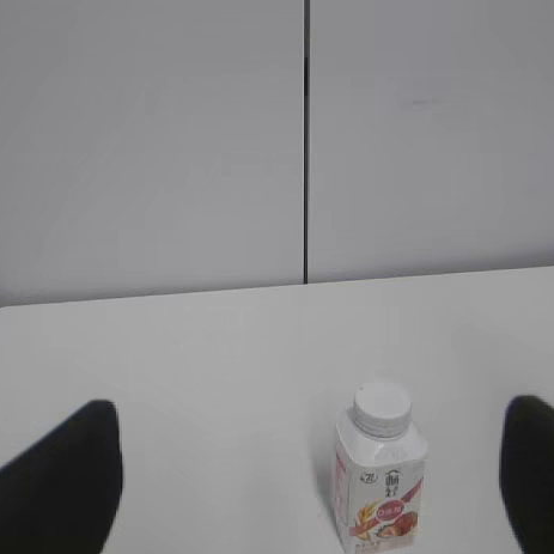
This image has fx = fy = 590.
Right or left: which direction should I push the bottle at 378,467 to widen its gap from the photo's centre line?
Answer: right
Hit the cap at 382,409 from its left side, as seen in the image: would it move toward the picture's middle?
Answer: no
